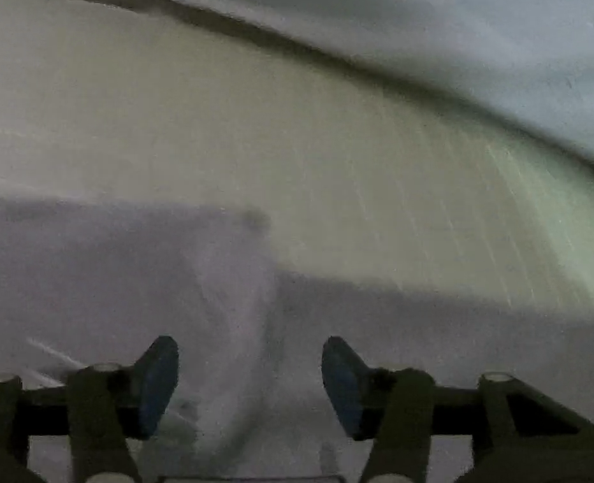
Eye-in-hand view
(1) Tell me how far into the scene pixel (467, 29) sits, measured from the camera. (in centimetres) Roughly is fine. Just the number.
Solution: 50
(2) Does the grey garment at (98, 281) lie beyond 9 cm of the camera?
Solution: yes
(3) Please compute the straight-line distance between the green grid mat at (186, 128) and pixel (505, 233). (in centimetres) Roughly is fine. Just the number.
Solution: 27
(4) What's the camera's distance to the green grid mat at (186, 128)? (in centimetres) Roughly is fine. Just the number.
Solution: 32
(5) Guess how far pixel (505, 233) is from the lens. (in centimetres) Roughly is fine. Just the number.
Solution: 38
(6) What's the depth to pixel (553, 246)? (in centimetres) Roughly is fine. Just the number.
Solution: 40
(7) Which would the camera see as farther away: pixel (385, 280) or pixel (385, 167)?
Solution: pixel (385, 167)
(8) Estimate depth: pixel (346, 211). (in centimetres) Roughly is fine. Just the number.
Solution: 32
